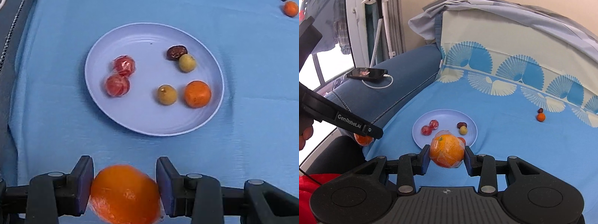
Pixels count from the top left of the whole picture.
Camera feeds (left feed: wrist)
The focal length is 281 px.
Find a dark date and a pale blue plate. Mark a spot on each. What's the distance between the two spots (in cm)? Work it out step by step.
Dark date: pixel (176, 52), depth ≈ 41.5 cm
Pale blue plate: pixel (134, 39), depth ≈ 43.3 cm
Difference across the image ≈ 6.7 cm
Depth difference = 43.3 - 41.5 = 1.8 cm
Straight-line distance = √(difference across the image² + depth difference²) = √(6.7² + 1.8²) = 6.9 cm
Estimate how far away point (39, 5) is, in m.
0.453
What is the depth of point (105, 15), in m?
0.474
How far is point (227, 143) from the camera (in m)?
0.356
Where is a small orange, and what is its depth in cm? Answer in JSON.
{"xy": [197, 94], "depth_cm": 36.5}
